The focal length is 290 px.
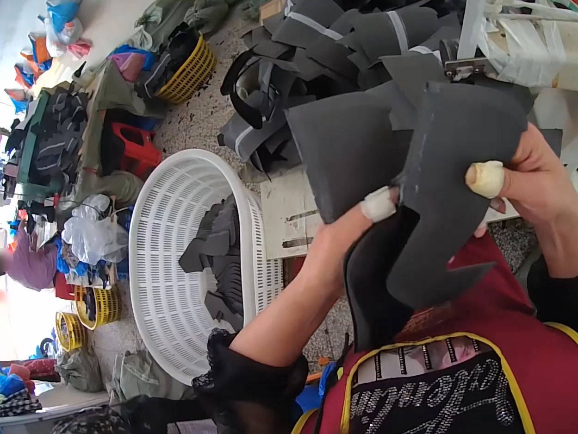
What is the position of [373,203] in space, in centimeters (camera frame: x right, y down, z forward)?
(6.0, -1.0, 19.7)

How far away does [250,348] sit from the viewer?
0.285 metres

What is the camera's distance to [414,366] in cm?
19.5

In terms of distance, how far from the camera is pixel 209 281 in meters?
0.937

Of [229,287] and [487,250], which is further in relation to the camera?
[229,287]

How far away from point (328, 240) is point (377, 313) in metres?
0.086

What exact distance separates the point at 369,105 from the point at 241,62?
396mm

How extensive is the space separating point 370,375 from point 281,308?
104 mm

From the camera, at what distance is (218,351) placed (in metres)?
0.316

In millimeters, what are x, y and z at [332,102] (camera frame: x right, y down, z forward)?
(31, -87, 203)

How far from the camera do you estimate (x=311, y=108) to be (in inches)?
8.01

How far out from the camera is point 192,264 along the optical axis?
884 mm

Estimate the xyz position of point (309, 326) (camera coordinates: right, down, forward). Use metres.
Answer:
(0.018, 0.109, 0.269)

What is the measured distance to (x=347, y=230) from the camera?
20.2cm

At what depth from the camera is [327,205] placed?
21.1 cm

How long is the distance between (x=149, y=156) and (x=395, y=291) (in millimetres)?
2046

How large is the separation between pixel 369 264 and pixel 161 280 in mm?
783

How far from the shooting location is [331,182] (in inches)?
8.13

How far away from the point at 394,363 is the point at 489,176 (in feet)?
0.554
